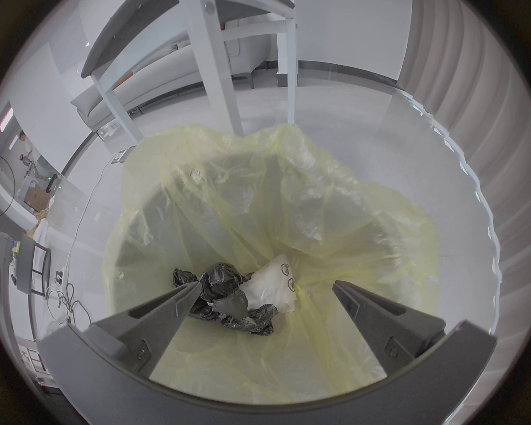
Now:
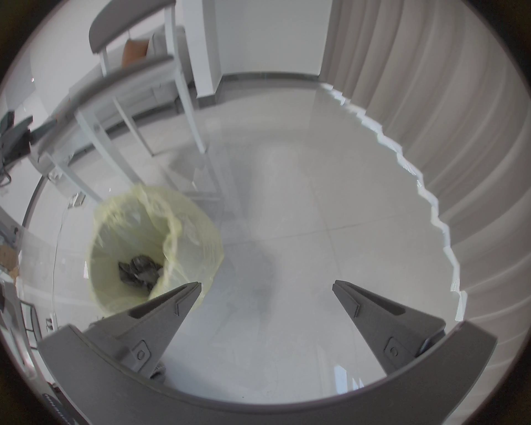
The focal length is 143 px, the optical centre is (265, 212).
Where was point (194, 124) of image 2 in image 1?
[294, 92]
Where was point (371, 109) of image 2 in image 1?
[456, 131]
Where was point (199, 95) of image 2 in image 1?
[280, 71]
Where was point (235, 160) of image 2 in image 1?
[333, 148]
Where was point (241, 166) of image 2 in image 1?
[341, 156]
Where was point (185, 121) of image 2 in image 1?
[262, 96]
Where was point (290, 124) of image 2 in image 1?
[384, 124]
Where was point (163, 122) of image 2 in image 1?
[236, 94]
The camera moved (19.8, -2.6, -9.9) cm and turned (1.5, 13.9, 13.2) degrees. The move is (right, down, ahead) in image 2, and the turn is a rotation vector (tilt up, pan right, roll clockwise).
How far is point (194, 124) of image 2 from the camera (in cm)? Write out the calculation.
In image 1: (294, 92)
Lens distortion: too large to triangulate
Estimated depth ~ 49.3 cm
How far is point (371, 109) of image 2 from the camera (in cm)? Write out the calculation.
In image 1: (456, 131)
Lens distortion: too large to triangulate
Estimated depth ~ 75.6 cm
